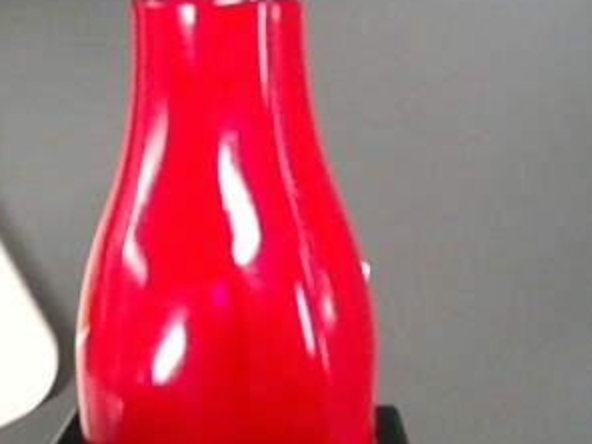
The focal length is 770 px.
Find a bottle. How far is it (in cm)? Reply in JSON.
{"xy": [223, 339], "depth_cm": 10.3}
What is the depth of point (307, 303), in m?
0.107
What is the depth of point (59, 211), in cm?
42.2
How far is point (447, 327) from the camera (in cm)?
43.5
